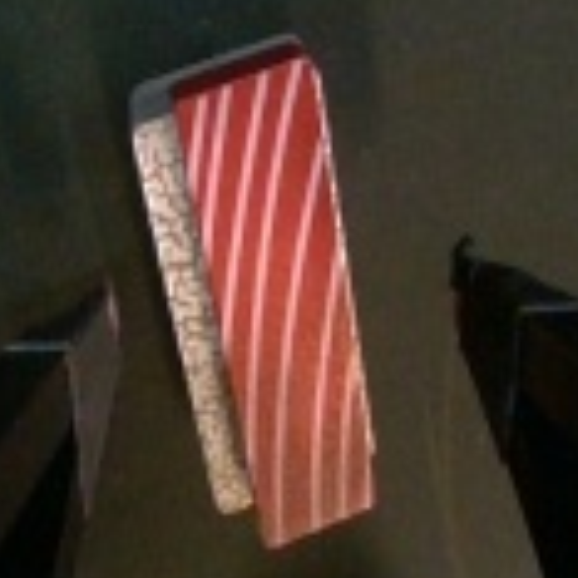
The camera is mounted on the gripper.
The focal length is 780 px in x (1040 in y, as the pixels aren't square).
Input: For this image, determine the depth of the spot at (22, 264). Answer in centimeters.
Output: Roughly 16.6 centimetres.
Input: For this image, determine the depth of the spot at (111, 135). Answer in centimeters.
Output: Roughly 16.0 centimetres.
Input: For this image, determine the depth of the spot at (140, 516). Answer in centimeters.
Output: Roughly 19.4 centimetres.
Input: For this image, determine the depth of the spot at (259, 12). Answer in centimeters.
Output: Roughly 15.7 centimetres.
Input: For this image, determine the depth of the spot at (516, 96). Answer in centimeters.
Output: Roughly 17.3 centimetres.
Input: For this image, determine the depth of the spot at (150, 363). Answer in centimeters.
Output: Roughly 18.0 centimetres.
